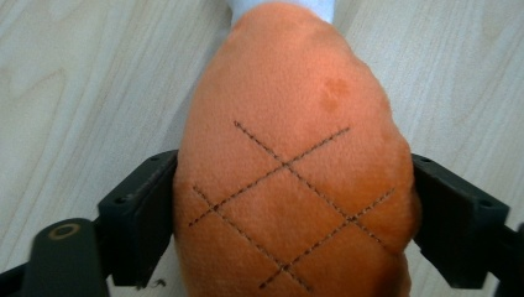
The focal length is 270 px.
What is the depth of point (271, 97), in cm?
6.6
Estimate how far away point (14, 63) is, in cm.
11.4
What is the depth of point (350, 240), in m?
0.062
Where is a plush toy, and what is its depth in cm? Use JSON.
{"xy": [297, 209], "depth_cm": 6.2}
